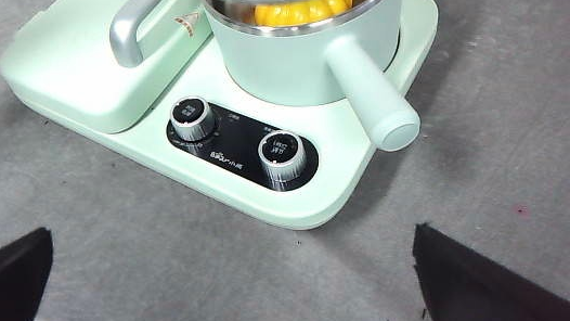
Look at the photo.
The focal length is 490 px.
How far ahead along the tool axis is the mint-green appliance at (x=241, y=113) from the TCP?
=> 27.6 centimetres
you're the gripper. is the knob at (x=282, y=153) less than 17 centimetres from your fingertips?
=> no
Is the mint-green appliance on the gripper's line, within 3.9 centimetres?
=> no
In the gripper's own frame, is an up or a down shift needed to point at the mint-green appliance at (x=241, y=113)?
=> down
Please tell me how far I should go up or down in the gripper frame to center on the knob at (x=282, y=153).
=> down by 7.4 centimetres
